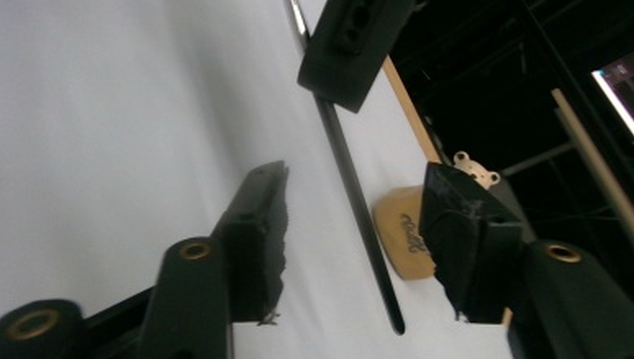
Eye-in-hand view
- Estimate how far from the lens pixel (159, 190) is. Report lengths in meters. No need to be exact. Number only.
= 0.19
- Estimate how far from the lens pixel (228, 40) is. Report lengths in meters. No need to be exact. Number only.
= 0.28
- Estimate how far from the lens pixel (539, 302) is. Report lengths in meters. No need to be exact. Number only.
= 0.06
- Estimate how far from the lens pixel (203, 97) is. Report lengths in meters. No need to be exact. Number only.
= 0.24
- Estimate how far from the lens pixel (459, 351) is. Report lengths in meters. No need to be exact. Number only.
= 0.32
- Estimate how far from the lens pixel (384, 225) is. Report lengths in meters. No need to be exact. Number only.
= 0.30
